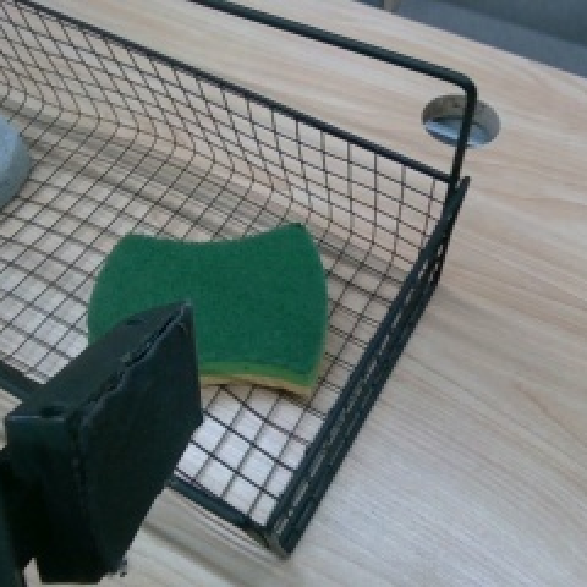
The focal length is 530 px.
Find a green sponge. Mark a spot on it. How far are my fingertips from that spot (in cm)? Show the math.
Where the fingertips would meet: at (412, 324), depth ≈ 11.2 cm
Green sponge: at (250, 280), depth ≈ 23.0 cm
Forward = object depth − fingertip depth = 23.0 − 11.2 = 11.8 cm
Right of the fingertips ≈ -6.1 cm
Down from the fingertips ≈ -1.2 cm
Total distance = √(forward² + right² + down²) = √(11.8² + (-6.1)² + (-1.2)²) = 13.3 cm
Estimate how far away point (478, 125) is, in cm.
35.7
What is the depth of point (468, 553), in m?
0.204
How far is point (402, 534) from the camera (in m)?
0.207
